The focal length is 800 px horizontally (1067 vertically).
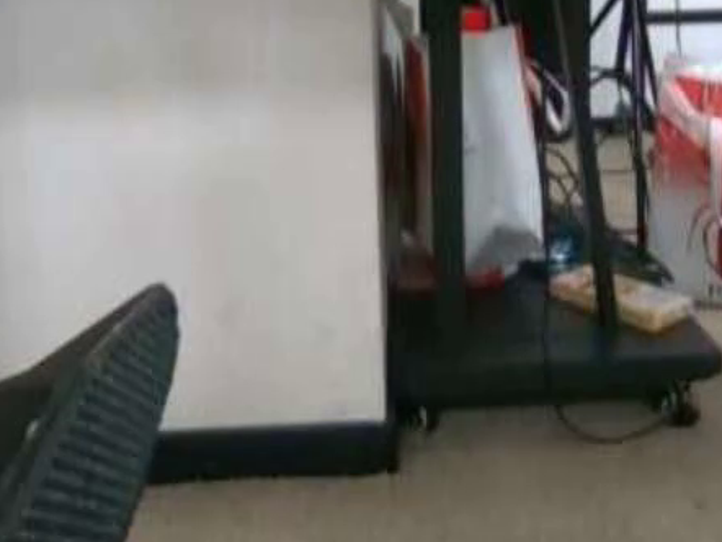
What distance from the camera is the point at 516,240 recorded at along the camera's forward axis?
3.721ft

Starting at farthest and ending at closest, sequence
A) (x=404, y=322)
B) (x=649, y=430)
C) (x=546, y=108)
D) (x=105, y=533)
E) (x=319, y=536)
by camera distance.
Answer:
1. (x=546, y=108)
2. (x=404, y=322)
3. (x=649, y=430)
4. (x=319, y=536)
5. (x=105, y=533)

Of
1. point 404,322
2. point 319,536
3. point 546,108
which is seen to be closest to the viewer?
point 319,536

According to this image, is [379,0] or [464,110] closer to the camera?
[379,0]

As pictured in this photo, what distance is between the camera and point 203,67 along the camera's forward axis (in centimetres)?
86.9

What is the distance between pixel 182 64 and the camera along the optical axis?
86.9 cm

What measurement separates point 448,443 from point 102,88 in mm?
508

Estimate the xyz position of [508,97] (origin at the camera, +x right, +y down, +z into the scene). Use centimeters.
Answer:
(21.0, -18.1, 109.9)

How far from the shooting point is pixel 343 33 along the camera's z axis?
855mm

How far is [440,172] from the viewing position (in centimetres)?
101.3

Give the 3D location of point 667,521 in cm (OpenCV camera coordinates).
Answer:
(32.5, 19.9, 82.7)

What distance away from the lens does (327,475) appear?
3.122 feet

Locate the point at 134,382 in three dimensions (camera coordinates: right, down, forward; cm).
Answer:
(-3.0, 1.1, 11.1)

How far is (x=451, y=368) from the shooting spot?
1000 millimetres

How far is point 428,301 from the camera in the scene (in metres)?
1.175

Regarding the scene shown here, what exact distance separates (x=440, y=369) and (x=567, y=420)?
6.57 inches

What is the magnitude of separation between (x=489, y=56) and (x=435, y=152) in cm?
15.8

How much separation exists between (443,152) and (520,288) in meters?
0.265

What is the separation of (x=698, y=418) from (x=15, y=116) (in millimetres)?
853

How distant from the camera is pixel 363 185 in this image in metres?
0.890

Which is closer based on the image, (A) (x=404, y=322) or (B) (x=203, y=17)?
(B) (x=203, y=17)

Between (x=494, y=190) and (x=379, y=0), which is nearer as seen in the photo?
(x=379, y=0)

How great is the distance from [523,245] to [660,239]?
356 millimetres
